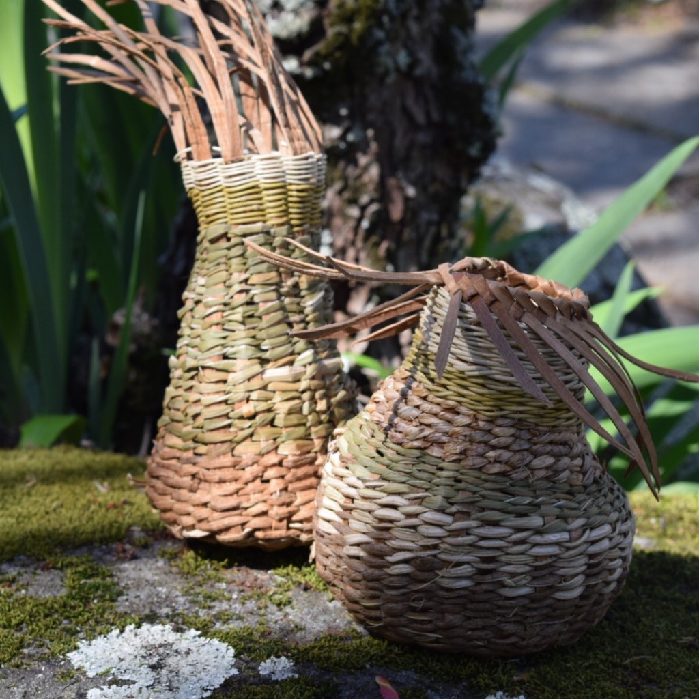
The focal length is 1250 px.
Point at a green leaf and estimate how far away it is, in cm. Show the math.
Location: (124, 337)
Edges: (106, 446), (145, 194)
Size in the image = √((145 - 106)² + (446 - 194)²) = 255 px
Physical size ≈ 14.7 cm
Depth = focal length × physical size / size in the image = 1250 × 14.7 / 255 = 72.1 cm
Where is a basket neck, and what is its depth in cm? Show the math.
Location: (486, 370)
Edges: (416, 332), (581, 421)
Size in the image = √((581 - 416)² + (421 - 332)²) = 187 px
Physical size ≈ 6.7 cm
Depth = focal length × physical size / size in the image = 1250 × 6.7 / 187 = 44.8 cm
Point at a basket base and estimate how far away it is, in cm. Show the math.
Location: (483, 569)
Edges: (323, 577), (629, 560)
Size in the image = √((629 - 323)² + (577 - 560)²) = 306 px
Physical size ≈ 10.9 cm
Depth = focal length × physical size / size in the image = 1250 × 10.9 / 306 = 44.5 cm
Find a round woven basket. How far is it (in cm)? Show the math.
Location: (250, 362)
Edges: (235, 545), (263, 155)
Size in the image = √((263 - 235)² + (545 - 155)²) = 391 px
Physical size ≈ 15.7 cm
Depth = focal length × physical size / size in the image = 1250 × 15.7 / 391 = 50.2 cm
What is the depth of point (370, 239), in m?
0.746
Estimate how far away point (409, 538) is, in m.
0.443
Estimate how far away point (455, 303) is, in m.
0.434
